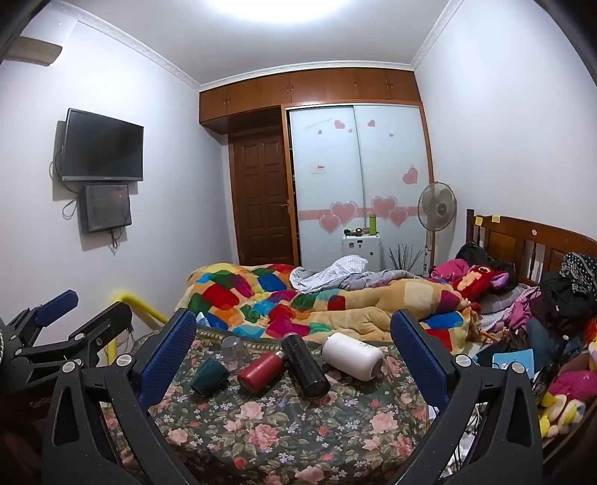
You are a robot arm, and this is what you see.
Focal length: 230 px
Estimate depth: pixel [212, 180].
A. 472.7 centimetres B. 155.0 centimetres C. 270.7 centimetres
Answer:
C
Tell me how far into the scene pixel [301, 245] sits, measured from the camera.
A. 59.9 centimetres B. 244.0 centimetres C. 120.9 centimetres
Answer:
B
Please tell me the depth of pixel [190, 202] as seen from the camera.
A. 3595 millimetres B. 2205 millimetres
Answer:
B
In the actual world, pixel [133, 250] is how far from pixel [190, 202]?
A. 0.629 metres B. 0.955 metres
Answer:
B
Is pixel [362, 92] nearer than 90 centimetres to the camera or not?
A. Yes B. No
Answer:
B
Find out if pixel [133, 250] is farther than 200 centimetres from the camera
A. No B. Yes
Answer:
A
